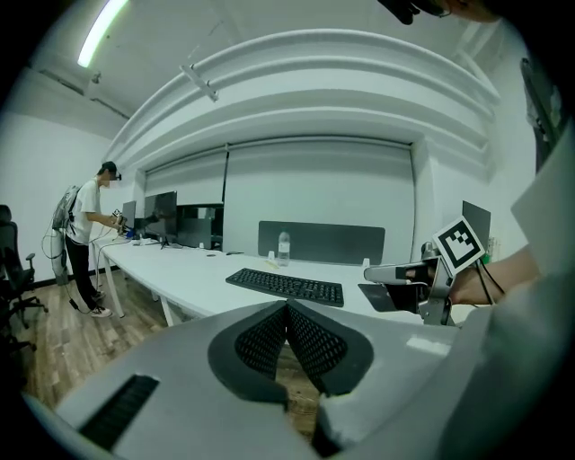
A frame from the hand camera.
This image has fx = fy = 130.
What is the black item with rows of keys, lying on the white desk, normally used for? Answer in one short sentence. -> It is used for typing text and commands into a computer.
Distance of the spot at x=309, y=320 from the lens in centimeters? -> 7.8 cm
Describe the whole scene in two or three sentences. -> A bright room with white walls and a wood-look floor holds a long white desk with computer equipment on it. A person in a white T-shirt, dark cap and backpack stands at the far end on the left, while an arm and a device with a square black-and-white marker are visible on the right. Dark gripper fingers appear at the bottom of the view.
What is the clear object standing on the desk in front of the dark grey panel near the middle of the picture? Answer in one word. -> Bottle
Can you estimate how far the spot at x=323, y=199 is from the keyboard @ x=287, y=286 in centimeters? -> 80.9 cm
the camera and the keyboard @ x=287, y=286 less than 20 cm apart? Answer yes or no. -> no
